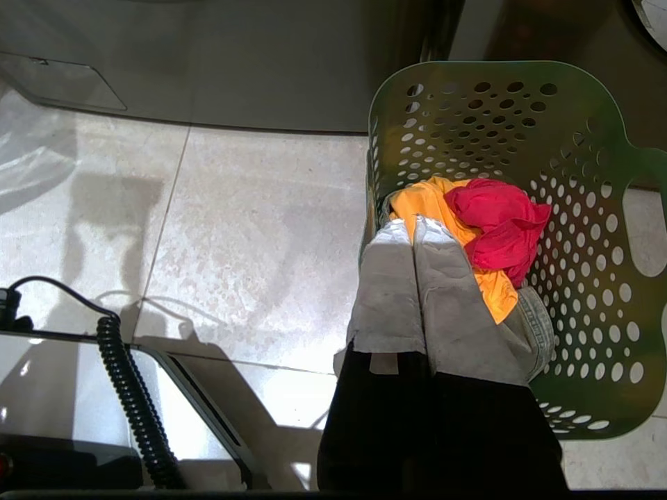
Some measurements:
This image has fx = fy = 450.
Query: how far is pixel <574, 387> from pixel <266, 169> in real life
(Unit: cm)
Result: 55.8cm
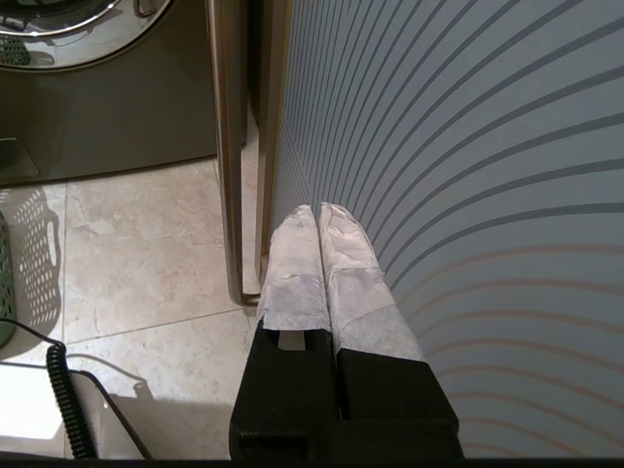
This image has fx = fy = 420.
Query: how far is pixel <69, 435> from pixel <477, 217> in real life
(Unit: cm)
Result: 45.6cm
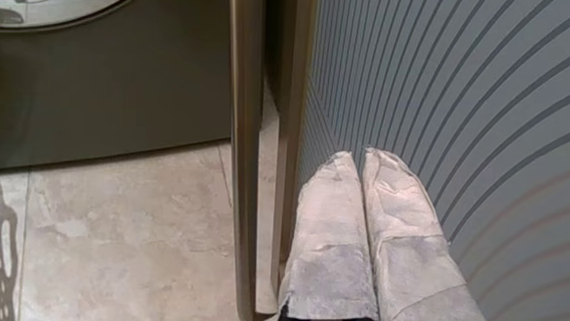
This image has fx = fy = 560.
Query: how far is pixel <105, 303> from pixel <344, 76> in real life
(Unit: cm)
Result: 58.3cm
